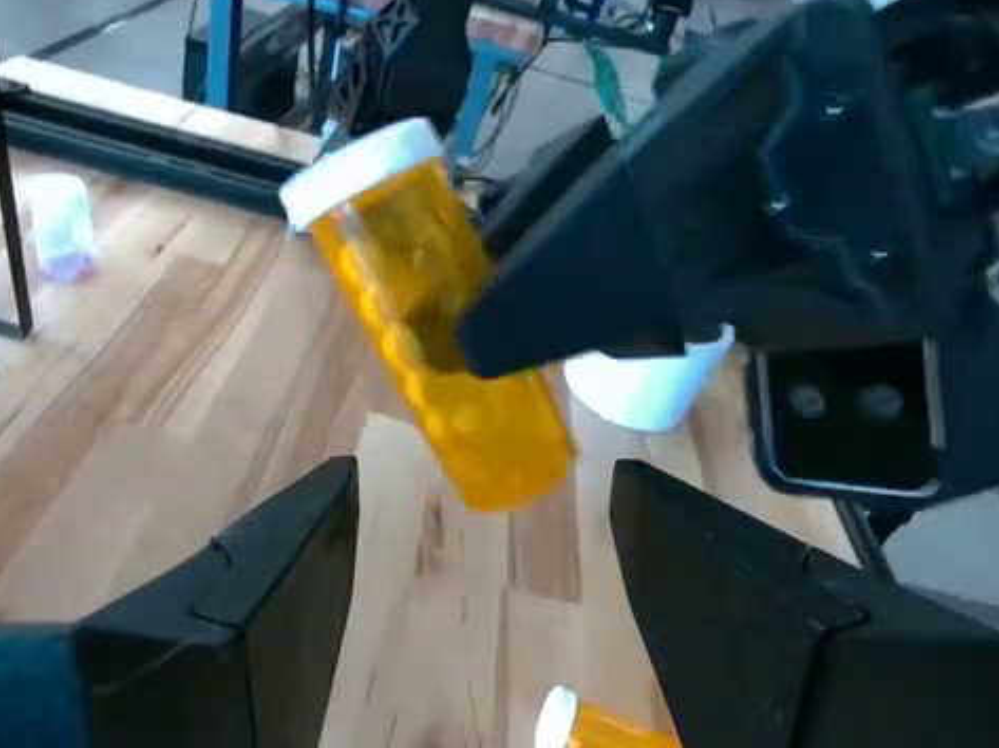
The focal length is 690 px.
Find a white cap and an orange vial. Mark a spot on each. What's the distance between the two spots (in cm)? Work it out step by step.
White cap: pixel (400, 146), depth ≈ 11.8 cm
Orange vial: pixel (377, 206), depth ≈ 11.7 cm
Gap in the image plane ≈ 1.1 cm
Depth gap = 11.8 − 11.7 = 0.1 cm
Total distance = √(gap in the image plane² + depth gap²) = √(1.1² + 0.1²) = 1.1 cm
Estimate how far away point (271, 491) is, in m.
0.365
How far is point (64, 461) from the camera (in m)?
0.348
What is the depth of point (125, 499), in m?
0.340
